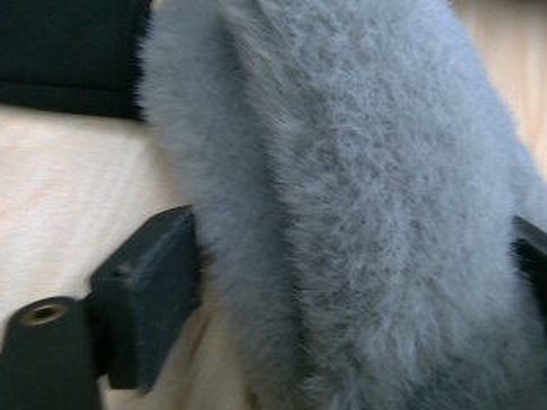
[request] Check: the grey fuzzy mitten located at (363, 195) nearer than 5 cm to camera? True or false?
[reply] false
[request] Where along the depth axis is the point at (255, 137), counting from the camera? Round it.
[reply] about 9 cm
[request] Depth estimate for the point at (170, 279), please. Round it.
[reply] about 8 cm
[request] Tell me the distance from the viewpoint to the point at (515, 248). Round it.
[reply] about 7 cm
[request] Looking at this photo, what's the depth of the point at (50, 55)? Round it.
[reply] about 11 cm
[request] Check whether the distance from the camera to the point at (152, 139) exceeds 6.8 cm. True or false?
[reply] true
